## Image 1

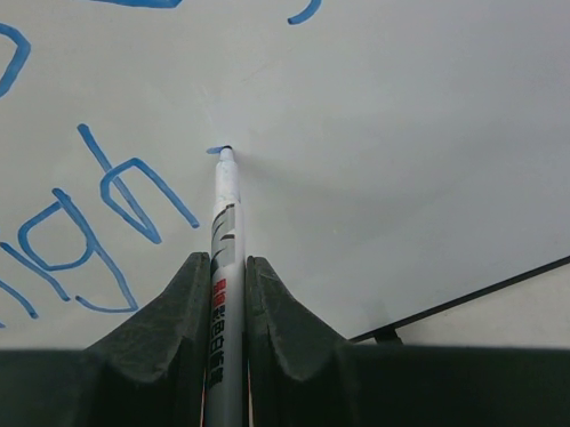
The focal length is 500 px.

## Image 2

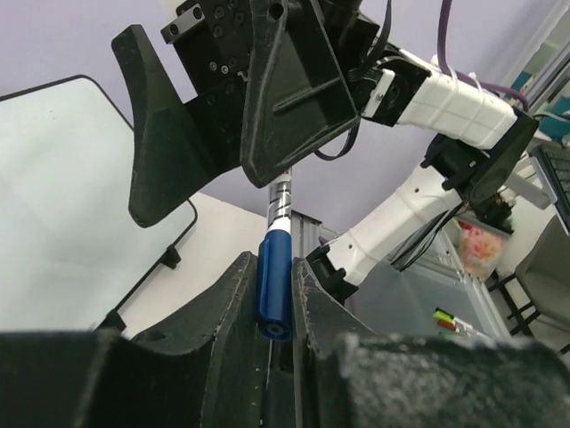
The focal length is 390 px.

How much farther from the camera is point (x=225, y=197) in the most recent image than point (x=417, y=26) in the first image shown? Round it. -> 70 cm
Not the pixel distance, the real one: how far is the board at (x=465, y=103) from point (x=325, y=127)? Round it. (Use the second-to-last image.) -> 5 cm
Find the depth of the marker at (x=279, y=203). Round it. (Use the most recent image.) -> 16 cm
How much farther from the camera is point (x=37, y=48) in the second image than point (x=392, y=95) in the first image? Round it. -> 53 cm
